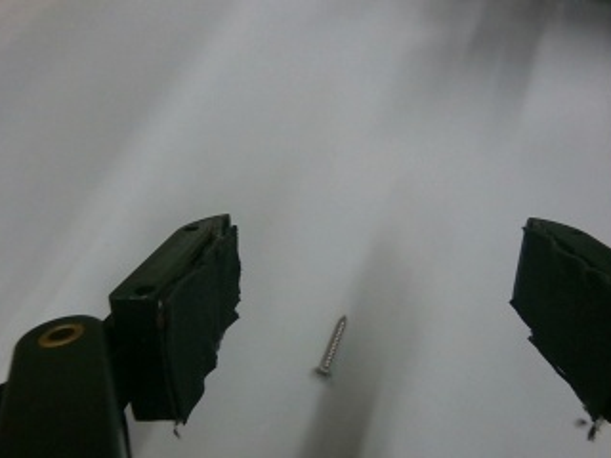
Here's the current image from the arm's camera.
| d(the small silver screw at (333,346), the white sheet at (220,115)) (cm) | 12.5 |
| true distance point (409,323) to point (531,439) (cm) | 6.3 |
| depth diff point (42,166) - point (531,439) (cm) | 4.1 |
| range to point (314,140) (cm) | 20.7 |
